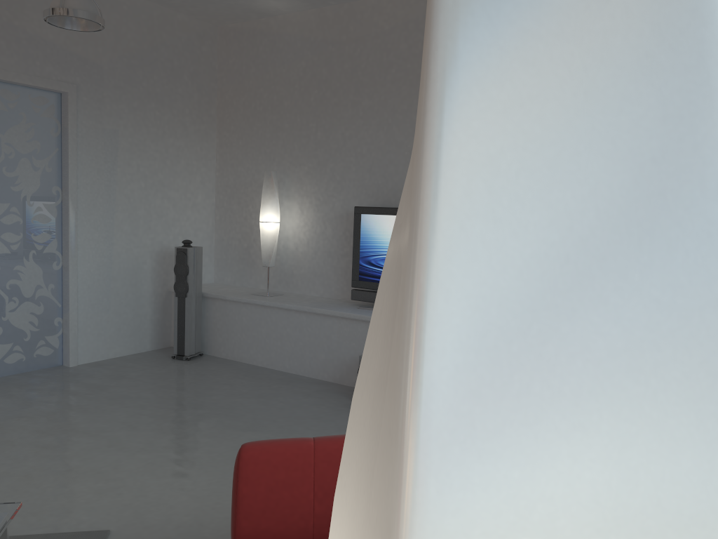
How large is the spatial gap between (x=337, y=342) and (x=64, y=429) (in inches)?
88.9

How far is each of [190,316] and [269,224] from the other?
3.89 ft

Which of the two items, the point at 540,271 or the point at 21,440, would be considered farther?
the point at 21,440

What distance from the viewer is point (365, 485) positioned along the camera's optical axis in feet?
1.18

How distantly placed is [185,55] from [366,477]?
6.87 metres

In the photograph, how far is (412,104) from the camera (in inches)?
221

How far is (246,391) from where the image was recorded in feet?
16.9

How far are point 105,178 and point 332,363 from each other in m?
2.77

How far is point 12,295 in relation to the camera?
533 centimetres

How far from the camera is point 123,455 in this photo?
375cm

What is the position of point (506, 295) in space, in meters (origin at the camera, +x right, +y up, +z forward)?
(0.07, -0.01, 0.29)

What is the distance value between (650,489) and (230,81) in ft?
23.2

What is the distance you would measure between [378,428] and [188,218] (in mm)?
6715

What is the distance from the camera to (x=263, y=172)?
261 inches

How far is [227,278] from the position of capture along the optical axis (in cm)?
702

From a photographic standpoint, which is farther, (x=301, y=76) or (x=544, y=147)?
(x=301, y=76)

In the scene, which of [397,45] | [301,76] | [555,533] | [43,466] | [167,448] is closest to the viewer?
[555,533]

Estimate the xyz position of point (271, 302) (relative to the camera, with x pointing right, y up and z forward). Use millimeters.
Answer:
(-817, -312, 5818)

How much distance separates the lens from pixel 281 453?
7.15 ft

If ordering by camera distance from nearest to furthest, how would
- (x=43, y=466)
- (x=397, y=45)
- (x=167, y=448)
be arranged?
(x=43, y=466) → (x=167, y=448) → (x=397, y=45)

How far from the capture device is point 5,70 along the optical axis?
198 inches

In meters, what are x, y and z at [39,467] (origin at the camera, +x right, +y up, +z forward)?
(-1.82, -1.13, 3.54)

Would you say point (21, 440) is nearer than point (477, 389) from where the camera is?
No
